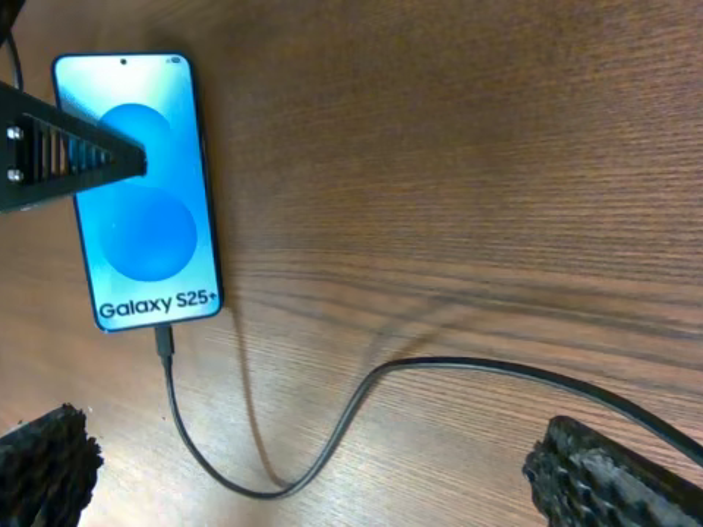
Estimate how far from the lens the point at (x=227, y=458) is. ~12.9 in
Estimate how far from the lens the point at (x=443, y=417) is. ~8.7 in
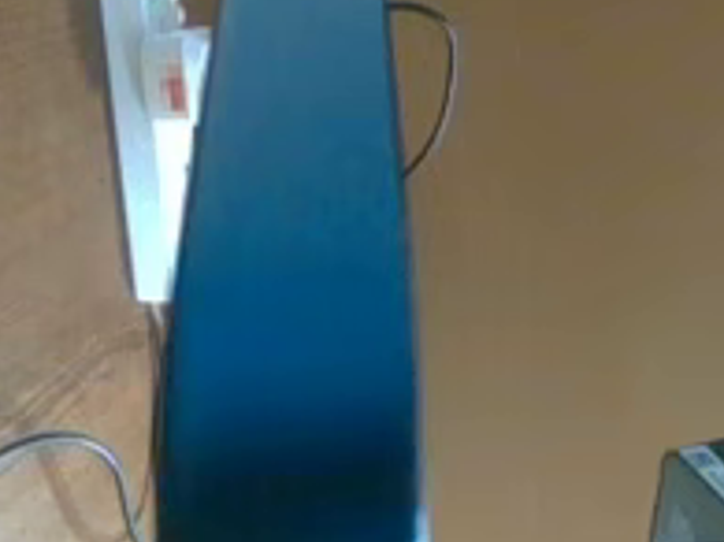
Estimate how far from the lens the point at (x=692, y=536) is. ~12.7 in
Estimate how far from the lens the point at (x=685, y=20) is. ~37.5 in
